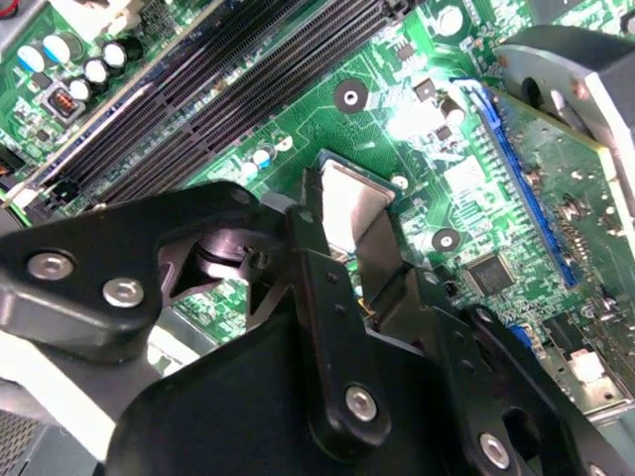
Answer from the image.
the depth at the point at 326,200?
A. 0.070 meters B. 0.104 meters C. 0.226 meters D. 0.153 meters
D
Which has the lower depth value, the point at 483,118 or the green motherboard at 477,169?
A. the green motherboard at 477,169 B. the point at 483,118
B
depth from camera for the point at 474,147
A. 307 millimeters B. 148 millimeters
B
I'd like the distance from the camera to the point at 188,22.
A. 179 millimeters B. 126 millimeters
B
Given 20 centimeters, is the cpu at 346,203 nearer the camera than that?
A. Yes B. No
A
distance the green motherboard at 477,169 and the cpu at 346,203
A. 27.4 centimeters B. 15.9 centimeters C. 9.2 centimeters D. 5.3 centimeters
D
